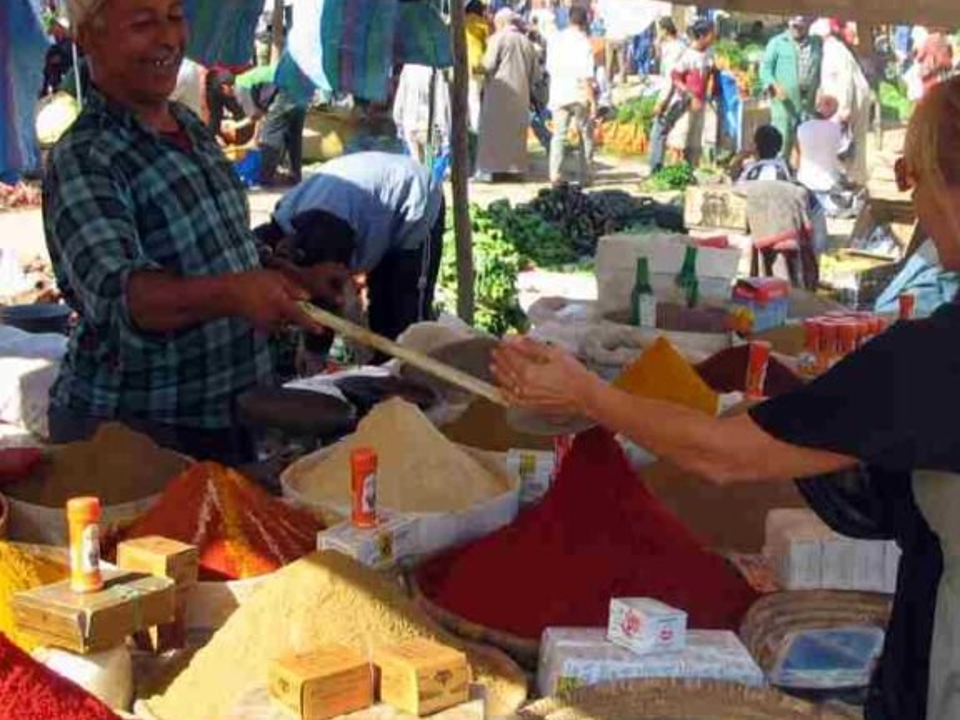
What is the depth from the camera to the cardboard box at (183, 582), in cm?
159.5
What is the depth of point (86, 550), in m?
1.47
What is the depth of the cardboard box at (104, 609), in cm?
144.3
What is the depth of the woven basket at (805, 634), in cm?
175.7
